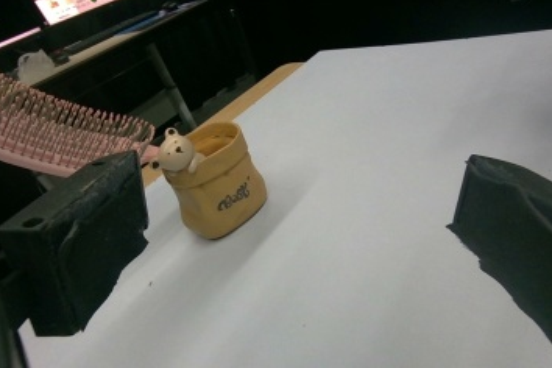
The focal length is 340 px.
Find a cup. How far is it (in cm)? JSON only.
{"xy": [220, 181], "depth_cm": 28.1}
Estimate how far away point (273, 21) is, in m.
1.42
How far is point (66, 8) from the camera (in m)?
1.38
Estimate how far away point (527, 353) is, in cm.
16.9
